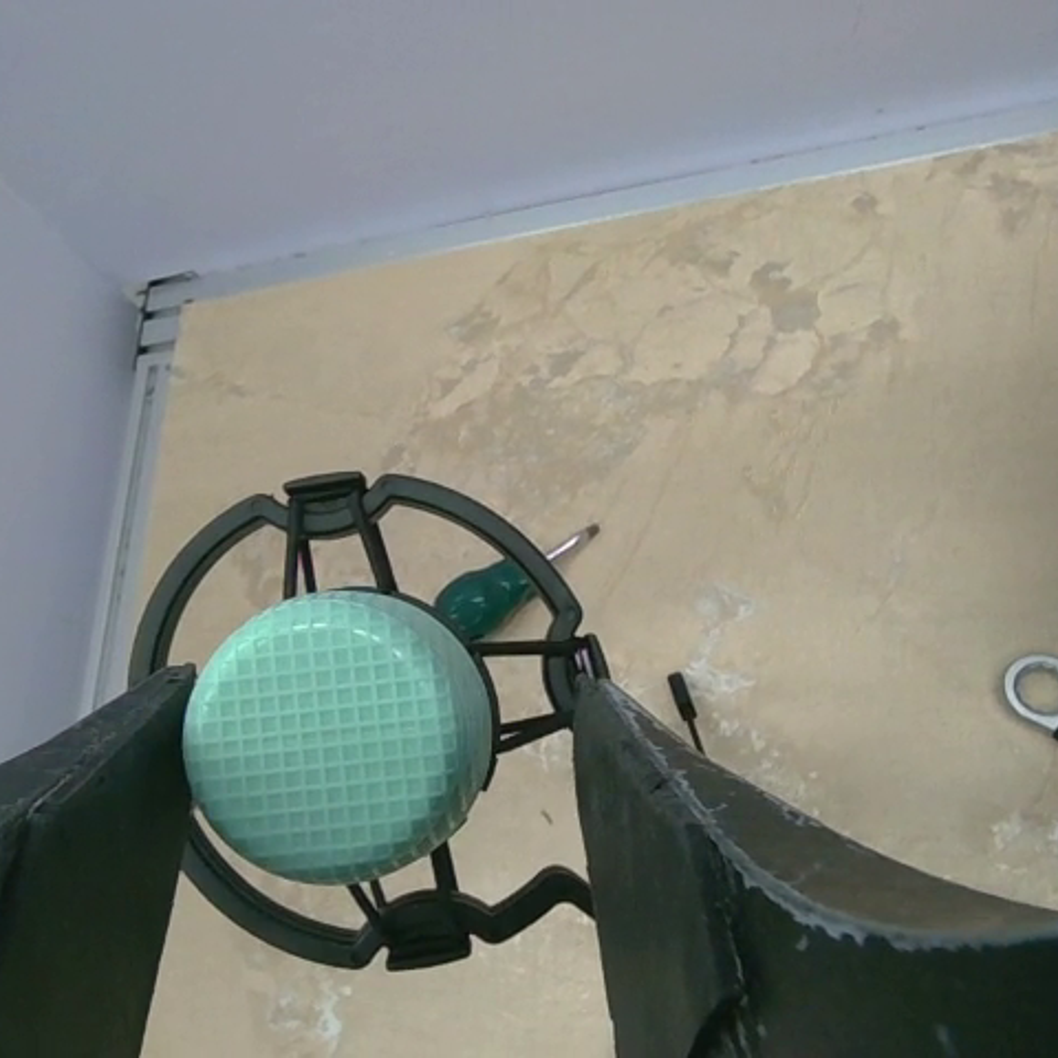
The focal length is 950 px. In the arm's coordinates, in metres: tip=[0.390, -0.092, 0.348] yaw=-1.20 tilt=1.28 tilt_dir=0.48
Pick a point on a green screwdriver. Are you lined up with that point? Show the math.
Green screwdriver: at (492, 589)
Where the gripper would land, going straight down: (388, 692)
Gap right in the picture ~ -0.073 m (as if seen from straight overhead; perspective puts the point's pixel right of the landing spot)
Gap up in the picture ~ 0.132 m
Picture right, in the arm's axes = (cos(yaw), sin(yaw)) = (cos(-1.20), sin(-1.20)) = (0.362, -0.932)
Picture up, in the arm's axes = (-sin(yaw), cos(yaw)) = (0.932, 0.362)
Move = gap right * picture right + gap up * picture up = -0.073 * (0.362, -0.932) + 0.132 * (0.932, 0.362) = (0.097, 0.116) m
Goal = tip + move = (0.390, -0.092) + (0.097, 0.116) = (0.487, 0.024) m
Length of the move = sqrt(0.097**2 + 0.116**2) = 0.151 m
Lined up (within 0.02 m)? 0.151 >= 0.02, so no
